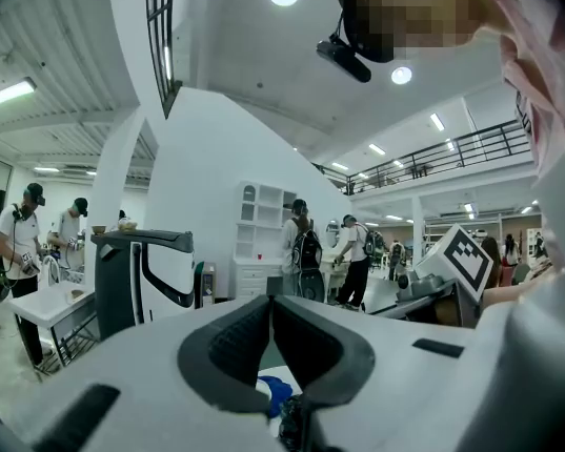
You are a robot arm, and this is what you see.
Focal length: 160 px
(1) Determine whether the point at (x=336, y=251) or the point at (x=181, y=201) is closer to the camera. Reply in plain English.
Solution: The point at (x=181, y=201) is closest.
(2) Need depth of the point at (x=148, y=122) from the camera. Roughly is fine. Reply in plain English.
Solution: Somewhere near 1.3 m.
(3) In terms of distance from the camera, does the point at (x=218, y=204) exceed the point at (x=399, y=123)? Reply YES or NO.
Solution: NO.
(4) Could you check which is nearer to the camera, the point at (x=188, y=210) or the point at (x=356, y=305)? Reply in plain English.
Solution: The point at (x=188, y=210) is nearer.
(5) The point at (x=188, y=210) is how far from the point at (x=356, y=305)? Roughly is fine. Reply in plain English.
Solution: 3.1 m
